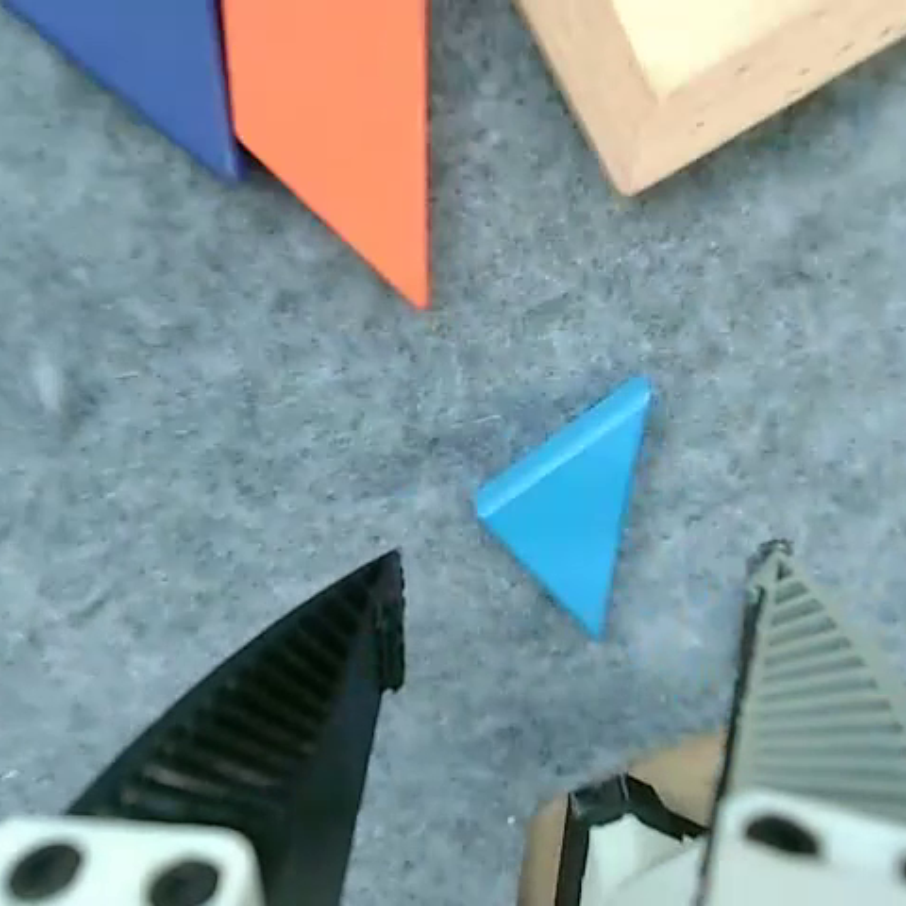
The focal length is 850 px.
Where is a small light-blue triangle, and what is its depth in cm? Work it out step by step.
Location: (574, 499)
Edge pixels: (485, 481), (627, 510)
Apparent size = sqrt((627 - 485)^2 + (510 - 481)^2) = 145 px
Actual size ≈ 2.4 cm
Distance = focal length * actual size / apparent size = 850 * 2.4 / 145 = 14.1 cm
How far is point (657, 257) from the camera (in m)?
0.131
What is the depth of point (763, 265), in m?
0.132
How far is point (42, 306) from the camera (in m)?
0.136
